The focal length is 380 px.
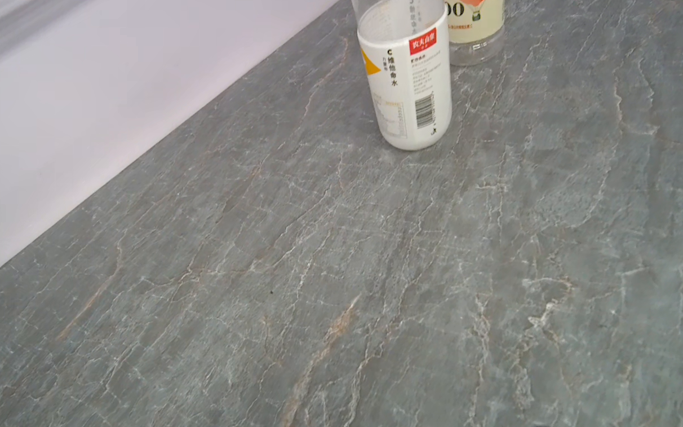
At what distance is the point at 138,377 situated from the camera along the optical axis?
0.283 meters

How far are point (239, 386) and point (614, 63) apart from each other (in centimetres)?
40.4

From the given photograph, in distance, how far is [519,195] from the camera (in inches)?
11.38

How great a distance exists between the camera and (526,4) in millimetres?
466

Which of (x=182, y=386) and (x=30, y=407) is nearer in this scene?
(x=182, y=386)

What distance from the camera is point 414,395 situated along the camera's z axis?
0.218 metres

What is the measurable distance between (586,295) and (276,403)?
200 mm

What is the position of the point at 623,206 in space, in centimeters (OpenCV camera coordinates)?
(18.6, -0.4, 25.9)

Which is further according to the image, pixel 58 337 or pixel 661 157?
pixel 58 337

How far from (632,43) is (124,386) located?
515mm

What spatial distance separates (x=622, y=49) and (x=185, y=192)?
0.452 m

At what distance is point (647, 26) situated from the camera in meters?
0.372

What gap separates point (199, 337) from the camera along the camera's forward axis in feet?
0.954

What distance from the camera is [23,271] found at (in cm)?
42.3

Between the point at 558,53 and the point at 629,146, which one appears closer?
the point at 629,146

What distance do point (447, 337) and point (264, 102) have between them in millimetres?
381

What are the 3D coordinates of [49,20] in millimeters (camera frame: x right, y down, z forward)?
(-344, -212, 448)

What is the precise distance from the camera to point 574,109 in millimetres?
330

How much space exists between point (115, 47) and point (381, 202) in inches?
16.57

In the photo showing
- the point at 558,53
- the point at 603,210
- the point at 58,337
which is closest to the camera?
the point at 603,210

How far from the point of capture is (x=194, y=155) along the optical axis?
473 millimetres

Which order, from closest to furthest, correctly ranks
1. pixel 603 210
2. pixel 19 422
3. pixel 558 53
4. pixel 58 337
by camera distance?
1. pixel 603 210
2. pixel 19 422
3. pixel 58 337
4. pixel 558 53

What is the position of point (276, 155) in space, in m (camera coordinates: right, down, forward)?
(-0.071, -0.058, 0.418)
